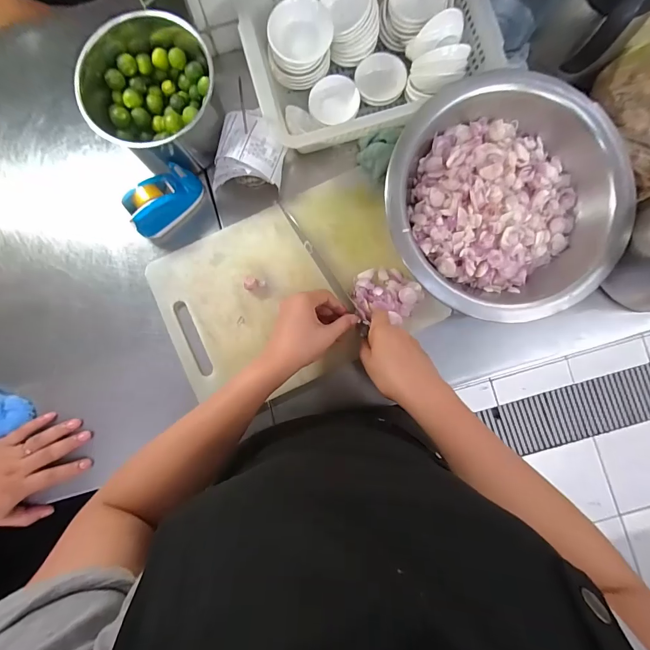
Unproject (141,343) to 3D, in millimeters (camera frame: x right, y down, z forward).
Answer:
(-282, 28, 530)

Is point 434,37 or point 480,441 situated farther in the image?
point 434,37

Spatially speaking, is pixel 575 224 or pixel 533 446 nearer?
pixel 575 224

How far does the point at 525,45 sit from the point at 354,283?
0.423 m

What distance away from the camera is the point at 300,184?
562mm

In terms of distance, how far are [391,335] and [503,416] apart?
1200mm

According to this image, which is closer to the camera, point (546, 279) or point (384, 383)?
point (384, 383)

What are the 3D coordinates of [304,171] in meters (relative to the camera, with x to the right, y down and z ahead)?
(-0.034, -0.244, 0.562)

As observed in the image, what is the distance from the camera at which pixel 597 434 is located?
1.418 m

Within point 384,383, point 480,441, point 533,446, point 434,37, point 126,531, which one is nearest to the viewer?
point 126,531

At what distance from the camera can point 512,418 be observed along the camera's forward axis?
1445mm

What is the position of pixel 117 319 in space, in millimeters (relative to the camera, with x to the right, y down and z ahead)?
(-318, -9, 527)

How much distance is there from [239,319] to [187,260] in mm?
121

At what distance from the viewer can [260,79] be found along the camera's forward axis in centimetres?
45.1

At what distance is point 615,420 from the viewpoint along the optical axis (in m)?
1.425

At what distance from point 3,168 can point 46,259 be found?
0.550 ft

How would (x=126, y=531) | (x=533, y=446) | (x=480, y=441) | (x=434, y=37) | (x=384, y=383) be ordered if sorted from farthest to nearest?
(x=533, y=446) > (x=434, y=37) > (x=384, y=383) > (x=480, y=441) > (x=126, y=531)

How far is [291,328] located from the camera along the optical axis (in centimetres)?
42.6

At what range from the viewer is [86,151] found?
0.537 m

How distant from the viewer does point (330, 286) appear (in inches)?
20.71

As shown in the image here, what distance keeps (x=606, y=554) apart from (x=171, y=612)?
1.151 feet

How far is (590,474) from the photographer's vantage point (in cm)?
140.6

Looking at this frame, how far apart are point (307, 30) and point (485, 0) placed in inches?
9.06
